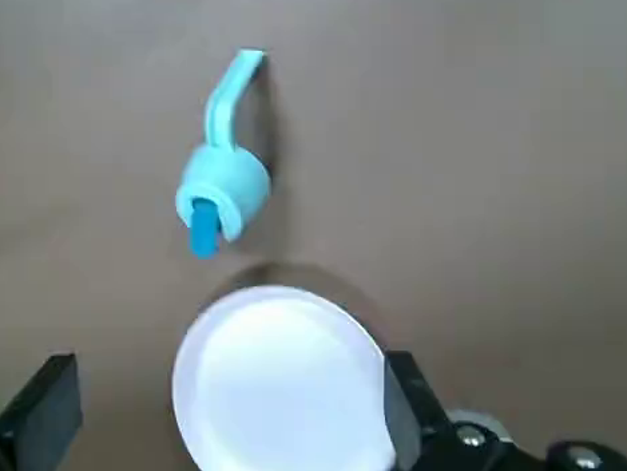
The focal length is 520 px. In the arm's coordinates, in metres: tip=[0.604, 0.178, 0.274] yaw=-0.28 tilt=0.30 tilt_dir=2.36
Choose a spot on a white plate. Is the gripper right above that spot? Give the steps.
White plate: pixel (278, 373)
Where the gripper would land: (343, 252)
Gap right in the image ≈ -0.054 m
Gap up in the image ≈ -0.100 m
Image right, in the arm's axes = (cos(yaw), sin(yaw)) = (cos(-0.28), sin(-0.28)) = (0.961, -0.276)
Image up, in the arm's axes = (-sin(yaw), cos(yaw)) = (0.276, 0.961)
Move = gap right × image right + gap up × image up = -0.054 × (0.961, -0.276) + (-0.100) × (0.276, 0.961) = (-0.079, -0.081) m
New position = tip + move = (0.604, 0.178) + (-0.079, -0.081) = (0.525, 0.097) m
Distance to move = √((-0.079)² + (-0.081)²) = 0.113 m
Lined up (within 0.02 m)? 0.113 ≥ 0.02, so no
